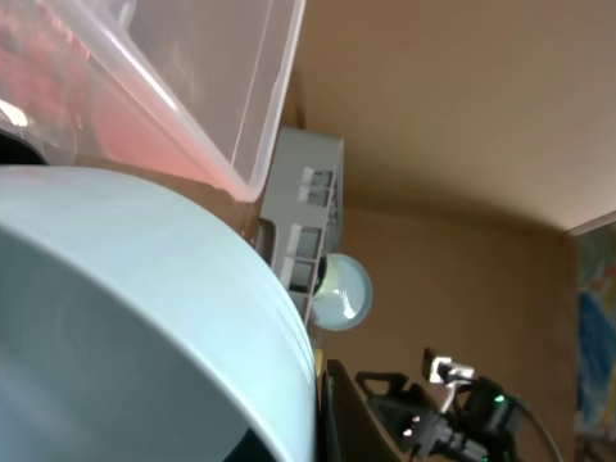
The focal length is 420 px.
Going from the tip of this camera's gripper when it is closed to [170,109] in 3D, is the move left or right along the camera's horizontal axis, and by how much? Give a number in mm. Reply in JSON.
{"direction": "left", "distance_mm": 37}

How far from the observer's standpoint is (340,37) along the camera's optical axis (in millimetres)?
584

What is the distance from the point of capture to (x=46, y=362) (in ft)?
0.328

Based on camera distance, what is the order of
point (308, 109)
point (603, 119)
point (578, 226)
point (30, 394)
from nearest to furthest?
point (30, 394) → point (603, 119) → point (308, 109) → point (578, 226)

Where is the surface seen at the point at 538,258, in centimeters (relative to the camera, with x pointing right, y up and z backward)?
(63.1, -7.6, -112.0)

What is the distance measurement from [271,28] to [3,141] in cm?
12.4

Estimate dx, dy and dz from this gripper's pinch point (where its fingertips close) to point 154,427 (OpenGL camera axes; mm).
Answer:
(-40, -16, -11)

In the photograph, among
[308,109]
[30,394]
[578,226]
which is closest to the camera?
[30,394]

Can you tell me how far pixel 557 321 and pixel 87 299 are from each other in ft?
4.108

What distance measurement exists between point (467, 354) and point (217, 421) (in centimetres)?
112.6

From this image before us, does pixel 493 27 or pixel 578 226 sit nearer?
pixel 493 27

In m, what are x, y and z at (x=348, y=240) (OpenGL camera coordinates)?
(0.114, -0.027, -1.174)

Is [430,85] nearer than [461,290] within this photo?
Yes

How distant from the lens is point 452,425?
21.67 inches

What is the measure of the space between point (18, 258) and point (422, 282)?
112.4cm

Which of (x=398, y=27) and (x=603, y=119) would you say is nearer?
(x=398, y=27)

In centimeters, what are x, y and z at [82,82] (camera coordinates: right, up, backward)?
(-11.5, 7.6, -21.5)

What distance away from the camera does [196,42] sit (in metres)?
0.203

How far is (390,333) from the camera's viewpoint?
112.6 cm

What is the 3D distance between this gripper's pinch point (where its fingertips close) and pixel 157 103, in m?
0.077

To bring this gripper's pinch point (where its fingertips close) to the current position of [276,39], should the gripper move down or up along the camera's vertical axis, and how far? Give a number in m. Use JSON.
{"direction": "up", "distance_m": 0.126}

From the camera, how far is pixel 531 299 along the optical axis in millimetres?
1106

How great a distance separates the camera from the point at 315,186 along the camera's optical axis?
0.633 metres

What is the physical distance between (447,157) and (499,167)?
10.8 centimetres

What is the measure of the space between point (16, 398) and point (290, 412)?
8.1cm

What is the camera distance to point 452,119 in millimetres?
712

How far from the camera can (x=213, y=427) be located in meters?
0.107
